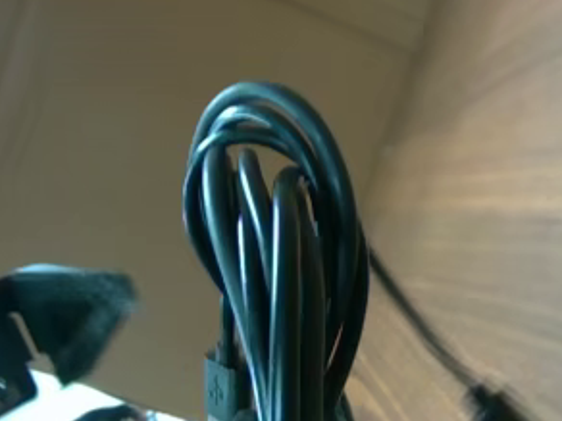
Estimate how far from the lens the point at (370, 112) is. About 0.98 m.
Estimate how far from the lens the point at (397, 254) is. About 0.74 m.
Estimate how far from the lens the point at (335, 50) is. About 0.98 m.
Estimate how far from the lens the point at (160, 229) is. About 0.97 m.
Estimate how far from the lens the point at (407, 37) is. About 0.98 m.
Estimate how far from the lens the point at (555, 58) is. About 0.51 m.
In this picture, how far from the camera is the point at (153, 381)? About 0.98 m.
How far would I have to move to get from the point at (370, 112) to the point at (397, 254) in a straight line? About 0.32 m.
